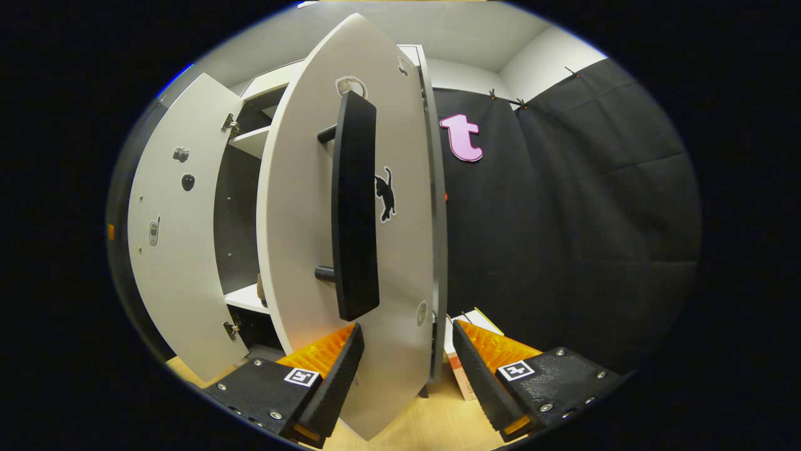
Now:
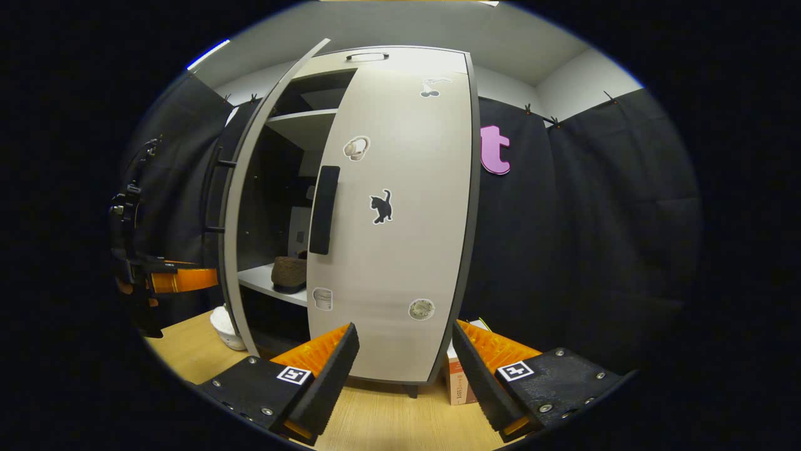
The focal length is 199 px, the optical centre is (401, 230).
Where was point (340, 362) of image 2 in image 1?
on the gripper
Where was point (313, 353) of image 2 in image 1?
on the gripper
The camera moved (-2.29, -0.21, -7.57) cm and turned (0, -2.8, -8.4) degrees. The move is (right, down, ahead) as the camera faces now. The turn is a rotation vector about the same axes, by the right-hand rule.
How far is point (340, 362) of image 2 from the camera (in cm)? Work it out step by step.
In image 1: it moves with the camera, so can't triangulate
Estimated depth ≈ 9.2 cm
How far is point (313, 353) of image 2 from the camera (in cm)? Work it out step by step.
In image 1: it moves with the camera, so can't triangulate
Estimated depth ≈ 8.9 cm
